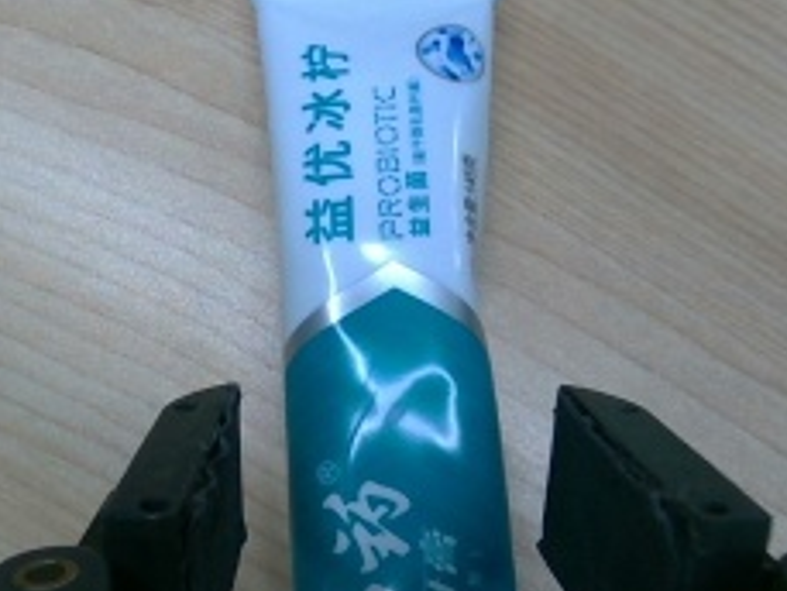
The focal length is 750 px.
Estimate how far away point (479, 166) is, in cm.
12.6
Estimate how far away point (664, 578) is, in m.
0.070
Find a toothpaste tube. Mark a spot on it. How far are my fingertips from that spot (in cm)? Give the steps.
Where the fingertips would meet: pixel (391, 438), depth ≈ 11.2 cm
Toothpaste tube: pixel (376, 46), depth ≈ 12.8 cm
Forward = object depth - fingertip depth = 12.8 - 11.2 = 1.6 cm
Right of the fingertips ≈ -0.1 cm
Down from the fingertips ≈ -6.6 cm
Total distance = √(forward² + right² + down²) = √(1.6² + (-0.1)² + (-6.6)²) = 6.8 cm
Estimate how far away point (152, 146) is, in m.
0.141
